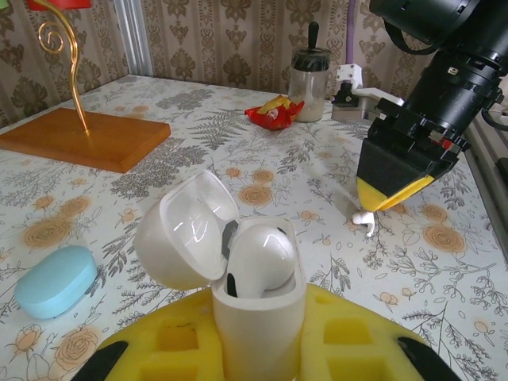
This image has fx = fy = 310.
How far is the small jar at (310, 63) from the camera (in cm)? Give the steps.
Real size ≈ 15.1 cm
Endpoints: (303, 121), (316, 22)
Size in the image = √((316 − 303)² + (121 − 22)²) = 100 px
Distance from the camera = focal length × real size / size in the image = 310 × 15.1 / 100 = 46.8 cm
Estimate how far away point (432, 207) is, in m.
0.350
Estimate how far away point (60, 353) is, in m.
0.214
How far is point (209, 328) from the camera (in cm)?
7.2
